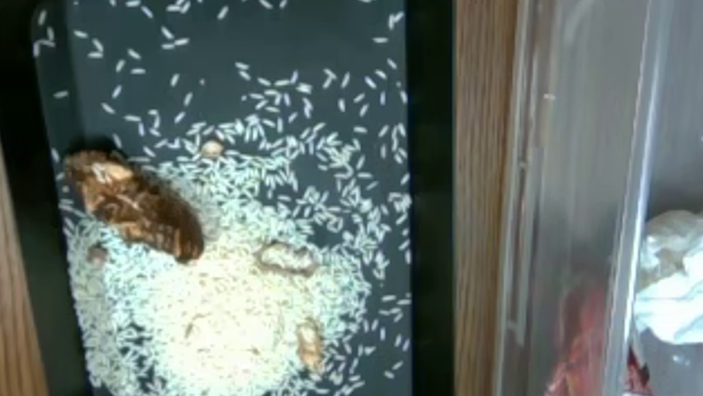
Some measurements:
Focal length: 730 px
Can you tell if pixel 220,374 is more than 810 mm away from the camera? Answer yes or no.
No.

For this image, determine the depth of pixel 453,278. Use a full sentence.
The camera is separated from pixel 453,278 by 374 mm.

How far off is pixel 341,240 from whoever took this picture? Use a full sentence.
The z-distance from the camera to pixel 341,240 is 355 mm.

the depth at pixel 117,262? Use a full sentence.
Relative to the camera, pixel 117,262 sits at a depth of 339 mm.

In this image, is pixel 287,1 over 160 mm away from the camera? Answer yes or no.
Yes.

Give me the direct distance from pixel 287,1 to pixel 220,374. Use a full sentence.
The distance separating pixel 287,1 and pixel 220,374 is roughly 188 mm.

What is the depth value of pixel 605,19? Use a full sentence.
From the viewpoint of this photo, pixel 605,19 is 326 mm away.

